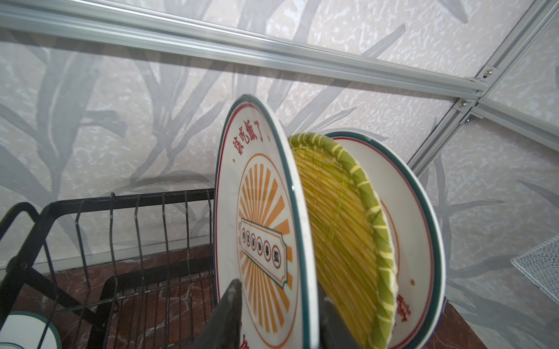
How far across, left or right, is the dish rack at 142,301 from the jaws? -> Left 23.6 cm
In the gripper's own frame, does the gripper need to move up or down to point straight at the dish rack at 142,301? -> Down
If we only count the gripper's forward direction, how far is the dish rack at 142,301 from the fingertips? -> 15.7 cm
